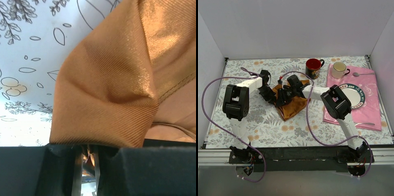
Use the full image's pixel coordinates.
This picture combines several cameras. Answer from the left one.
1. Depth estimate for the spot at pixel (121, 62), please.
77mm
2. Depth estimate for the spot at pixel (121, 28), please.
72mm
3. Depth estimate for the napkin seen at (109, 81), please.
81mm
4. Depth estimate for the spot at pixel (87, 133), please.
74mm
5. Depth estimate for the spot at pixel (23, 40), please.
73mm
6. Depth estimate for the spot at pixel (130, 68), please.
78mm
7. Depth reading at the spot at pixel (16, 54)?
78mm
